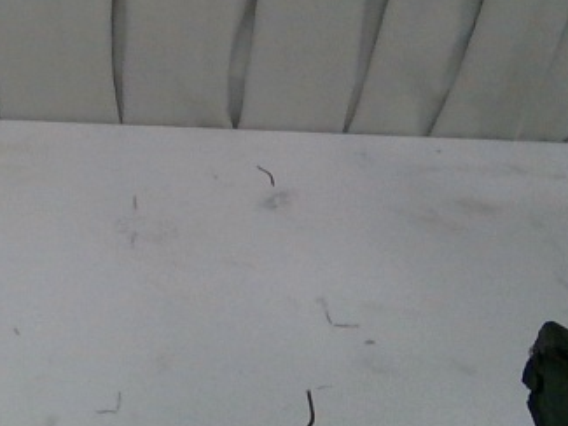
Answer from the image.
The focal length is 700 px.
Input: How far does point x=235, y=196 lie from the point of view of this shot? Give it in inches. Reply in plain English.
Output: Relative to the camera, point x=235, y=196 sits at a depth of 23.7 inches.
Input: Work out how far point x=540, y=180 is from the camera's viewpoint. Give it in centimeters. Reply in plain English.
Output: Along the camera's viewing axis, point x=540, y=180 is 68.9 centimeters out.
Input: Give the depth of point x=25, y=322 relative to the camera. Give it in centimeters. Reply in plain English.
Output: In this image, the depth of point x=25, y=322 is roughly 44.5 centimeters.
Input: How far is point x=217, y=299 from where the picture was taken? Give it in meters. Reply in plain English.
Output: From where the picture was taken, point x=217, y=299 is about 0.492 meters away.
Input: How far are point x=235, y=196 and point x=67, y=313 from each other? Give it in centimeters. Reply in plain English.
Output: Between point x=235, y=196 and point x=67, y=313, the distance is 19.5 centimeters.
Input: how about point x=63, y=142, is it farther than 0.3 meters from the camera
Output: yes
